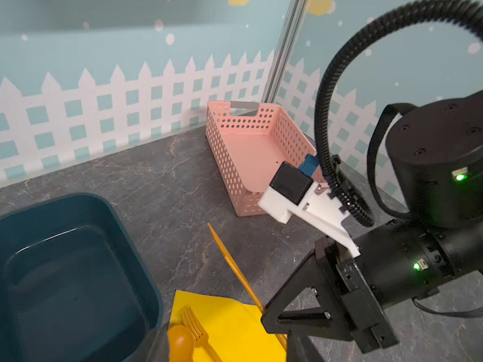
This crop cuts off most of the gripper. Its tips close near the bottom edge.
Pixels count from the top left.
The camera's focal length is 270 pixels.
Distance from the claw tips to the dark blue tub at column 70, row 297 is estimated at 14.0 in.
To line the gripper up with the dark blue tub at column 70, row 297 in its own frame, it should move 8.2 in left and 7.9 in down.
